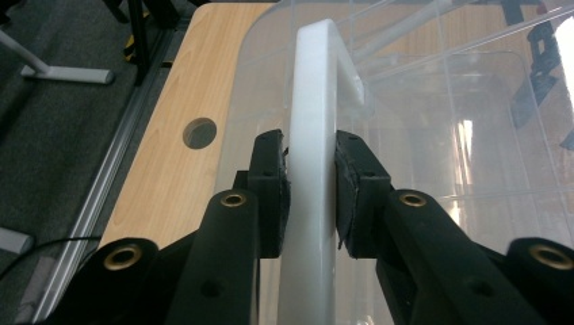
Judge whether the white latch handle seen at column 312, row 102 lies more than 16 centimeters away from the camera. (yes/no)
no
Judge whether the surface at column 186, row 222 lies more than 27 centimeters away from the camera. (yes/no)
yes
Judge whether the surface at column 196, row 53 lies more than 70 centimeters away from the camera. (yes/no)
no
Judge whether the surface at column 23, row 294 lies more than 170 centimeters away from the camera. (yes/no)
no
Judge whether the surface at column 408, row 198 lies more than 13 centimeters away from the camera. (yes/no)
no
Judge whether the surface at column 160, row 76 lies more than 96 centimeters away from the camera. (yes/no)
yes
